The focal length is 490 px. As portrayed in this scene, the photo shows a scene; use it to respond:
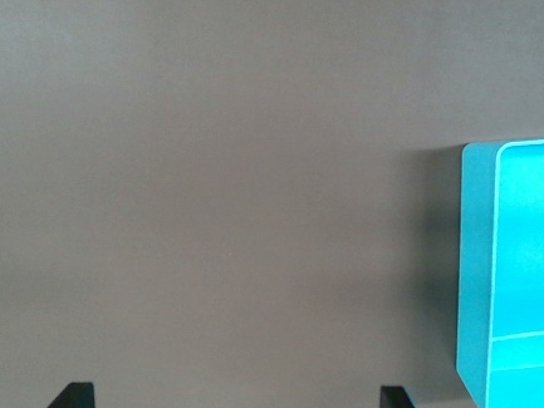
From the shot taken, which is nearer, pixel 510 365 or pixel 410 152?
pixel 410 152

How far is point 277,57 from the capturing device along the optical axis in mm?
535

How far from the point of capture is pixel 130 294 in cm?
58.4

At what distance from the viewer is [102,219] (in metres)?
0.563

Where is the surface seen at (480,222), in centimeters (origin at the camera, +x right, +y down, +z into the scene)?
(22.5, 2.1, 52.1)

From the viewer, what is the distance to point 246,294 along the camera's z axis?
591mm

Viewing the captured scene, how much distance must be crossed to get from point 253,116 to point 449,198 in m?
0.252

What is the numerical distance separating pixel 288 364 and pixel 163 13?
0.439 meters

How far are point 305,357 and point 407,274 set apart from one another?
0.166 m

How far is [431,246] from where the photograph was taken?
1.933 ft

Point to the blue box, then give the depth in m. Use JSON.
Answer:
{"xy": [476, 266], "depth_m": 0.535}

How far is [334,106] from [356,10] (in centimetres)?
10.3

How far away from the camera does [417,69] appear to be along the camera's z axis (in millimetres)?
544

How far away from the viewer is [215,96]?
0.540 metres

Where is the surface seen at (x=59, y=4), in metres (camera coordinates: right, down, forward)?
(-0.223, -0.209, 0.514)

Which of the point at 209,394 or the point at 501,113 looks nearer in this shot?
the point at 501,113

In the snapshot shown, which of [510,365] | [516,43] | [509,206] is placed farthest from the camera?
[510,365]

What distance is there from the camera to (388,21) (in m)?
0.533
